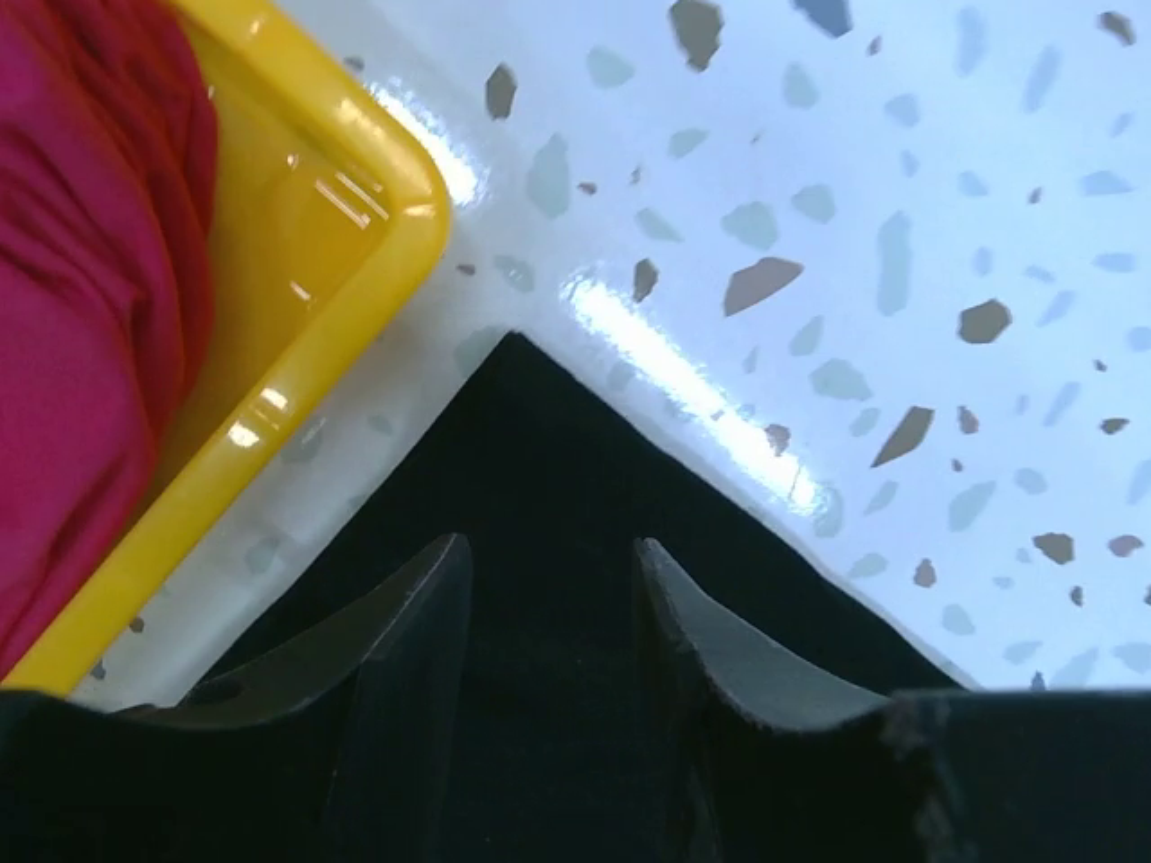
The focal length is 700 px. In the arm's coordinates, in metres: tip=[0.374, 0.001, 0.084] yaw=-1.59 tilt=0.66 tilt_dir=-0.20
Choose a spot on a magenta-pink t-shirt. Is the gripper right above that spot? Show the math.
Magenta-pink t-shirt: pixel (90, 270)
Where the gripper would land: (526, 475)
Error right in the image ≈ -0.089 m
Error up in the image ≈ 0.058 m
Image right, in the arm's axes = (cos(yaw), sin(yaw)) = (cos(-1.59), sin(-1.59)) = (-0.019, -1.000)
Image up, in the arm's axes = (-sin(yaw), cos(yaw)) = (1.000, -0.019)
Move = error right · image right + error up · image up = -0.089 · (-0.019, -1.000) + 0.058 · (1.000, -0.019) = (0.060, 0.088) m
New position = tip + move = (0.374, 0.001) + (0.060, 0.088) = (0.434, 0.089) m
Distance to move = √(0.060² + 0.088²) = 0.107 m
Lined up (within 0.02 m)? 0.107 ≥ 0.02, so no
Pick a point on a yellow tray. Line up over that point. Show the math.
Yellow tray: pixel (308, 358)
Where the gripper would land: (526, 475)
Error right in the image ≈ -0.048 m
Error up in the image ≈ 0.041 m
Image right, in the arm's axes = (cos(yaw), sin(yaw)) = (cos(-1.59), sin(-1.59)) = (-0.019, -1.000)
Image up, in the arm's axes = (-sin(yaw), cos(yaw)) = (1.000, -0.019)
Move = error right · image right + error up · image up = -0.048 · (-0.019, -1.000) + 0.041 · (1.000, -0.019) = (0.042, 0.047) m
New position = tip + move = (0.374, 0.001) + (0.042, 0.047) = (0.416, 0.048) m
Distance to move = √(0.042² + 0.047²) = 0.063 m
Lined up before moving (within 0.02 m)? 0.063 ≥ 0.02, so no
